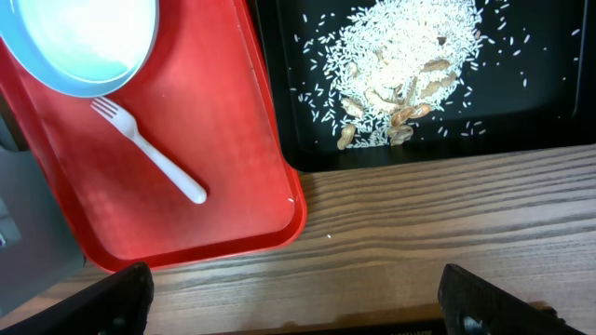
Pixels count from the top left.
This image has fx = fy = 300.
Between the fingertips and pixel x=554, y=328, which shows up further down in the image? In the image, pixel x=554, y=328 appears further down.
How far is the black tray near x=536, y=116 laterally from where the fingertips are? 21.2 centimeters right to line up with the black tray near x=536, y=116.
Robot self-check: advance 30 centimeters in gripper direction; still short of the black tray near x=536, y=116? no
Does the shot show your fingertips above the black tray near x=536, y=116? No.
